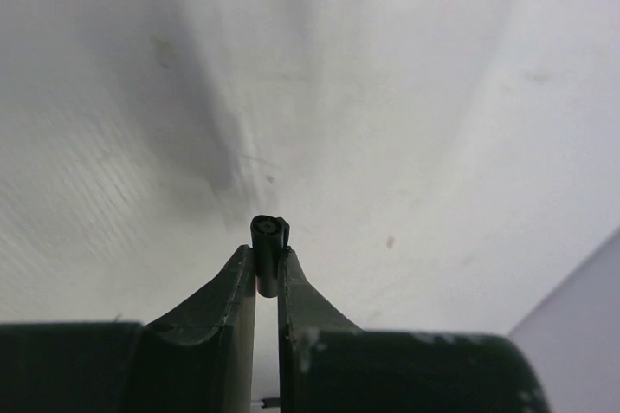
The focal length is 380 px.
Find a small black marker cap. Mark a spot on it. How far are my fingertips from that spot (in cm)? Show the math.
Where the fingertips would meet: pixel (267, 255), depth ≈ 14.9 cm
Small black marker cap: pixel (268, 247), depth ≈ 13.5 cm
Forward = object depth - fingertip depth = 13.5 - 14.9 = -1.4 cm
Right of the fingertips ≈ 0.1 cm
Down from the fingertips ≈ -0.4 cm
Total distance = sqrt(forward^2 + right^2 + down^2) = sqrt((-1.4)^2 + 0.1^2 + (-0.4)^2) = 1.5 cm
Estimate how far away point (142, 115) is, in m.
0.122
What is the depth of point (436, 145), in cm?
19.4
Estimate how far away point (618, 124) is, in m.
0.253
